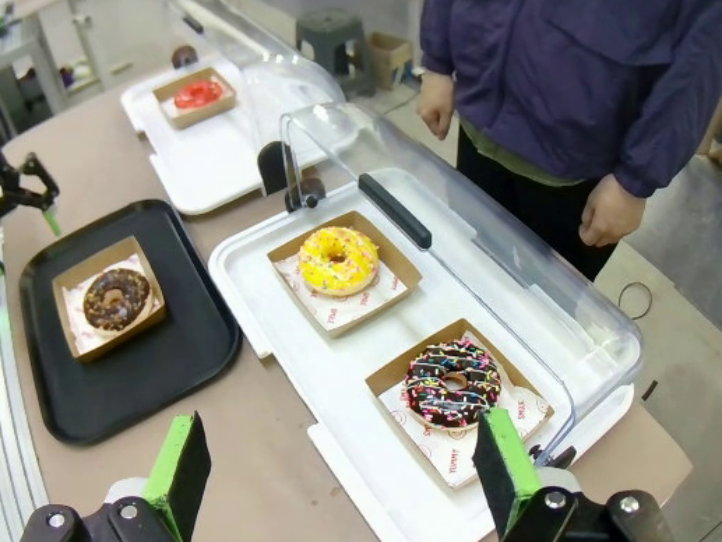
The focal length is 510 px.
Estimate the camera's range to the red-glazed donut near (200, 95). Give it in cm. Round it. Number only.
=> 86
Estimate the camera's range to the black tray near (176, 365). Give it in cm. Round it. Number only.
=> 54
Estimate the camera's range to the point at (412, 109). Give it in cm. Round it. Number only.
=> 242
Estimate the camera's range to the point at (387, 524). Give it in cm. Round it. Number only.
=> 40
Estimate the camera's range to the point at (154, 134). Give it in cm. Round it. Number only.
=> 83
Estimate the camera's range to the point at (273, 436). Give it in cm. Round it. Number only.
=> 48
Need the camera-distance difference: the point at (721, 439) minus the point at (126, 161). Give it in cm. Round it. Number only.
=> 39
